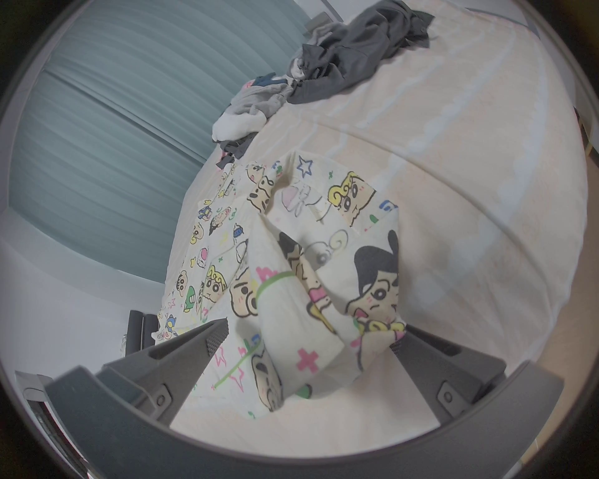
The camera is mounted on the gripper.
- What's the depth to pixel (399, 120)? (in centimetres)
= 11.8
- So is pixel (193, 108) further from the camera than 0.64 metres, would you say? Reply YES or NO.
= YES
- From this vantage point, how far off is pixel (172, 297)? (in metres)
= 0.336
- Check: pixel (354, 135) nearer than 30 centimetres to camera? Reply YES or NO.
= YES
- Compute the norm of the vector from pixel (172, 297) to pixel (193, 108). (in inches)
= 56.5
